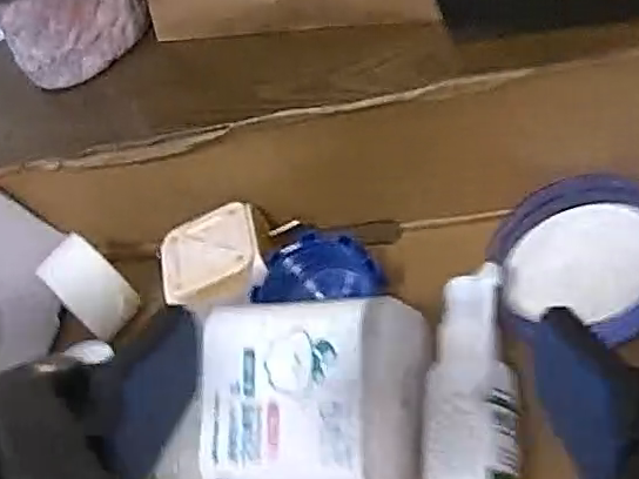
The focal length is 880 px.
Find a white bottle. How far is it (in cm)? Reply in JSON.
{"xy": [472, 444], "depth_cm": 24.2}
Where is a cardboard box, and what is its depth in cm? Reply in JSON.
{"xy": [439, 159], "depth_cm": 32.0}
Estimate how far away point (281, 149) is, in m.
0.335
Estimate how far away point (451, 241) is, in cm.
33.6
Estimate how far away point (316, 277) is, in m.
0.324
